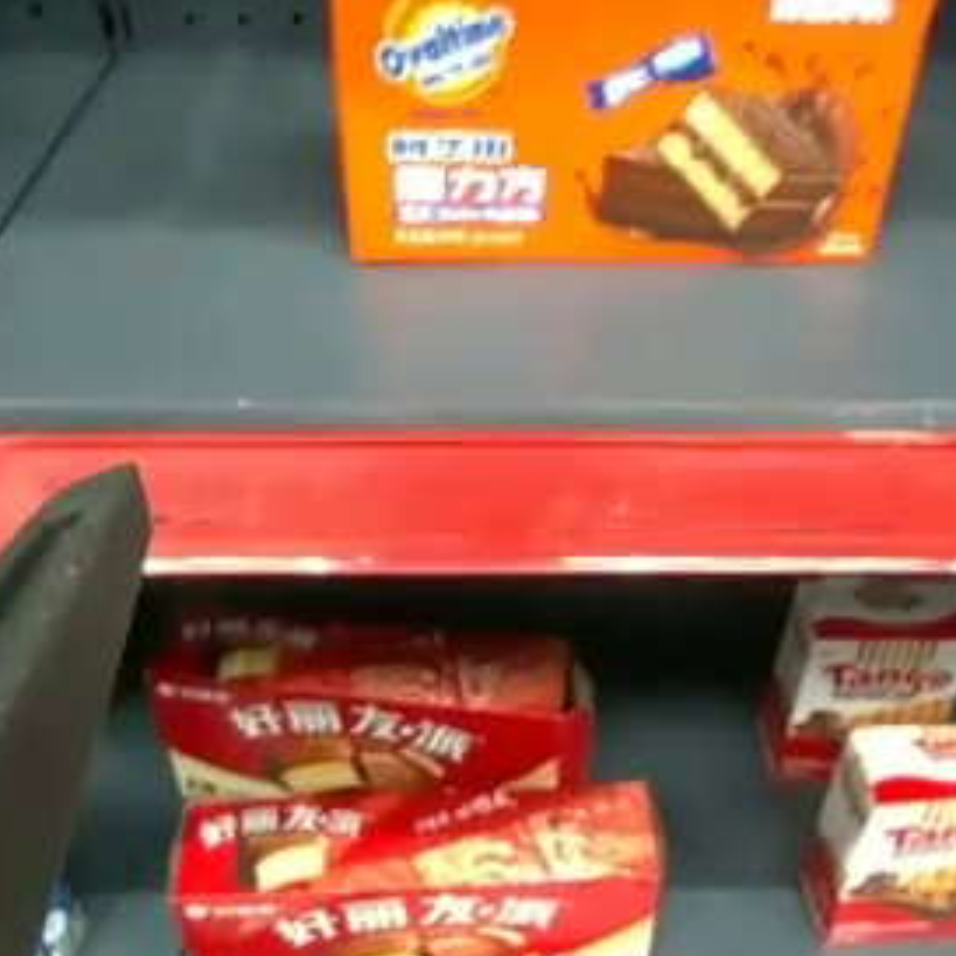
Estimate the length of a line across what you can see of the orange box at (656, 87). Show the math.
Actual size ~ 17.9 cm
Edges: (337, 87), (915, 87)
Size in the image = 915 - 337 = 578 px
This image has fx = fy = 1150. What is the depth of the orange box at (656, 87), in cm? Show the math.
Distance = focal length * actual size / size in the image = 1150 * 17.9 / 578 = 35.6 cm
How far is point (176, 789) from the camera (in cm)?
70.9
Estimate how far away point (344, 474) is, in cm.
32.8
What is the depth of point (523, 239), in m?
0.39
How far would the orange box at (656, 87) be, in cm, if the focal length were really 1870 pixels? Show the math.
Distance = focal length * actual size / size in the image = 1870 * 17.9 / 578 = 57.9 cm
